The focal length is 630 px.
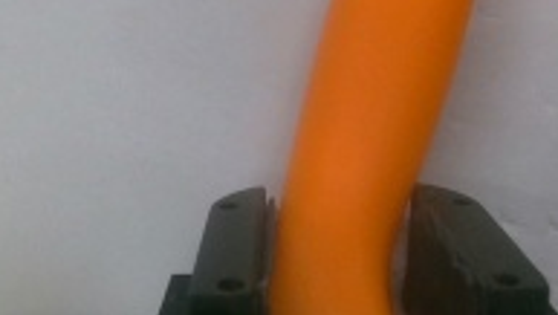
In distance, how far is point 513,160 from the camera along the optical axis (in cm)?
11.5

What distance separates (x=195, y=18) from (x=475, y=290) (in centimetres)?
8.8

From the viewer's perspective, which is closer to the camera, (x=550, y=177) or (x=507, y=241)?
(x=507, y=241)

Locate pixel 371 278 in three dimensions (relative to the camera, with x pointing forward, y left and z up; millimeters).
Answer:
(84, -12, -16)

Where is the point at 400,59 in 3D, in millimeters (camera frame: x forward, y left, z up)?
(90, -17, 14)

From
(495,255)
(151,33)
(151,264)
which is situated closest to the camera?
(495,255)

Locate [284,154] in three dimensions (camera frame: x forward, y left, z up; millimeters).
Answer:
(119, -1, 0)

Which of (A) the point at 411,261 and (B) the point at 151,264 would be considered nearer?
(A) the point at 411,261

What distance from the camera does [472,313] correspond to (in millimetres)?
68

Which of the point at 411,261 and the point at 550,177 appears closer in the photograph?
the point at 411,261

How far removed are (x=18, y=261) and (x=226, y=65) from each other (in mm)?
55

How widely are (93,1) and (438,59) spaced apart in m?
0.080

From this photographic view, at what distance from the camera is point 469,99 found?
121 mm

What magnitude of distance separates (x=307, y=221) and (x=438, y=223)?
1.7cm

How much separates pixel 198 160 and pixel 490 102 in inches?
2.22

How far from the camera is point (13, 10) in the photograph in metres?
0.138

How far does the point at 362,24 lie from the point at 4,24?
0.084m

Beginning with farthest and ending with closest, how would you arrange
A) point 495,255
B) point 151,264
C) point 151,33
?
1. point 151,33
2. point 151,264
3. point 495,255

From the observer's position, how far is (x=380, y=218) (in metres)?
0.086

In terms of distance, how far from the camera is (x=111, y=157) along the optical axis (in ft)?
0.398

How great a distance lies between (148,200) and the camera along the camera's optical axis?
11.7 centimetres

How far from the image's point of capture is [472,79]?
0.402ft

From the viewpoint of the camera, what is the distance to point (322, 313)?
0.081 metres
